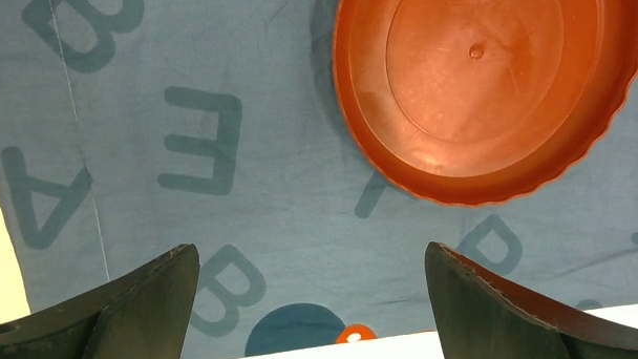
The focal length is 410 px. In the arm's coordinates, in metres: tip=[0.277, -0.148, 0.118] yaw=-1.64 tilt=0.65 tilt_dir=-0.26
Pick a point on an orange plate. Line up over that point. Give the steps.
Orange plate: pixel (487, 61)
Spot straight below the gripper: (289, 194)
Gap right in the picture: about 0.116 m
Gap up in the picture: about 0.076 m
Picture right, in the arm's axes = (cos(yaw), sin(yaw)) = (cos(-1.64), sin(-1.64)) = (-0.069, -0.998)
Picture up, in the arm's axes = (-sin(yaw), cos(yaw)) = (0.998, -0.069)
Move = gap right * picture right + gap up * picture up = 0.116 * (-0.069, -0.998) + 0.076 * (0.998, -0.069) = (0.068, -0.121) m
Goal = tip + move = (0.277, -0.148) + (0.068, -0.121) = (0.345, -0.269) m
Length of the move = sqrt(0.068^2 + (-0.121)^2) = 0.139 m
Lined up before the move (within 0.02 m)? 0.139 >= 0.02, so no
